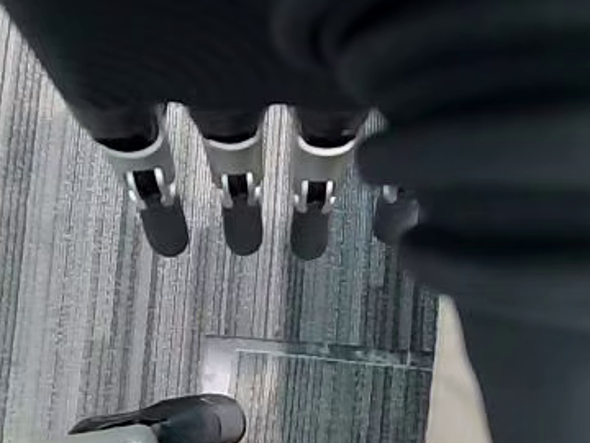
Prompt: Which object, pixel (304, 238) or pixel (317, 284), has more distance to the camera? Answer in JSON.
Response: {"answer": "pixel (317, 284)"}

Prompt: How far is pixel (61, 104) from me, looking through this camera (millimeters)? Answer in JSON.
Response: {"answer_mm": 526}

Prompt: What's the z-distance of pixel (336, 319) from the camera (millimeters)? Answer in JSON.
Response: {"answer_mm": 540}

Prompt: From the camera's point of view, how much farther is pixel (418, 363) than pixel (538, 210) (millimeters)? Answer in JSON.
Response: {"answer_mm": 490}

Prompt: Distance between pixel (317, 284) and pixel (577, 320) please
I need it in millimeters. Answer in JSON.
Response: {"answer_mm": 489}

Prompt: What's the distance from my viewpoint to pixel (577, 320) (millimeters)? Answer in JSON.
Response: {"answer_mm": 56}

